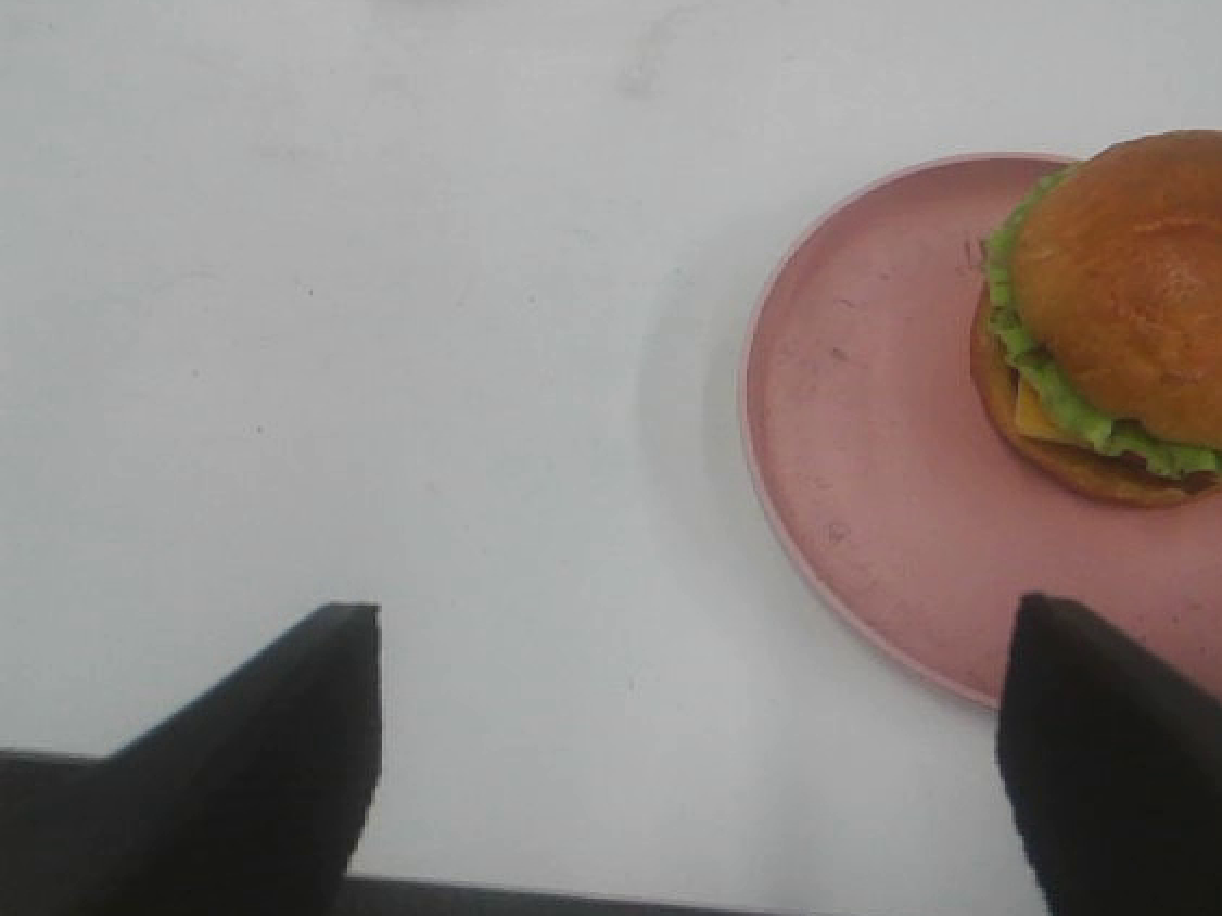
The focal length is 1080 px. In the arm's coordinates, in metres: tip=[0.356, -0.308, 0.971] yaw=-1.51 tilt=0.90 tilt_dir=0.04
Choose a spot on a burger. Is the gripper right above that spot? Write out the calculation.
Burger: at (1179, 328)
Where the gripper would land: (653, 895)
Offset right in the picture: about 0.139 m
Offset up in the picture: about 0.132 m
Picture right, in the arm's axes = (cos(yaw), sin(yaw)) = (cos(-1.51), sin(-1.51)) = (0.061, -0.998)
Picture up, in the arm's axes = (-sin(yaw), cos(yaw)) = (0.998, 0.061)
Move = offset right * picture right + offset up * picture up = 0.139 * (0.061, -0.998) + 0.132 * (0.998, 0.061) = (0.140, -0.131) m
New position = tip + move = (0.356, -0.308) + (0.140, -0.131) = (0.496, -0.439) m
Distance to move = sqrt(0.140^2 + (-0.131)^2) = 0.192 m
Lined up (within 0.02 m)? 0.192 >= 0.02, so no
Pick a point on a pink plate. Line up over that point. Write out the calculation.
Pink plate: at (904, 509)
Where the gripper would land: (653, 895)
Offset right in the picture: about 0.080 m
Offset up in the picture: about 0.114 m
Picture right, in the arm's axes = (cos(yaw), sin(yaw)) = (cos(-1.51), sin(-1.51)) = (0.061, -0.998)
Picture up, in the arm's axes = (-sin(yaw), cos(yaw)) = (0.998, 0.061)
Move = offset right * picture right + offset up * picture up = 0.080 * (0.061, -0.998) + 0.114 * (0.998, 0.061) = (0.119, -0.073) m
New position = tip + move = (0.356, -0.308) + (0.119, -0.073) = (0.475, -0.381) m
Distance to move = sqrt(0.119^2 + (-0.073)^2) = 0.140 m
Lined up to begin with (within 0.02 m)? 0.140 >= 0.02, so no
